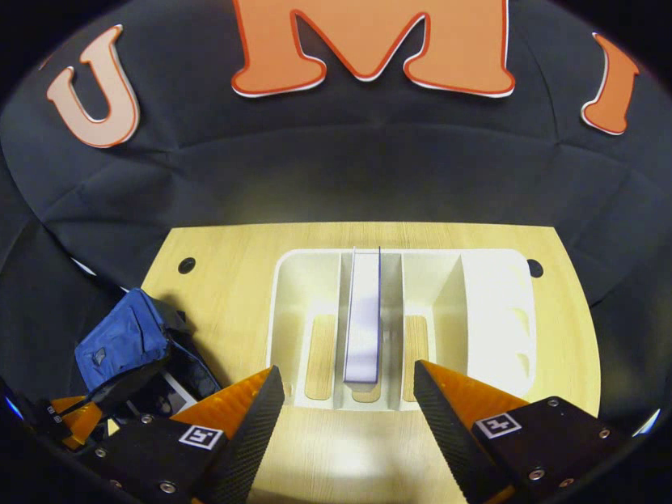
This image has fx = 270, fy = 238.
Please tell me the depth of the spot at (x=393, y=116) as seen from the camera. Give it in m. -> 0.319 m
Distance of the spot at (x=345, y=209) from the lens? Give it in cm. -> 54.0 cm
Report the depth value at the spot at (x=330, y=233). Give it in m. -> 0.572 m
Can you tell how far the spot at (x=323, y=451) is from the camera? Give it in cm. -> 32.0 cm
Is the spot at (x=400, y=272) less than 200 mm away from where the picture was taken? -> no
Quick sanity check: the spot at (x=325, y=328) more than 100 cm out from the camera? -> no
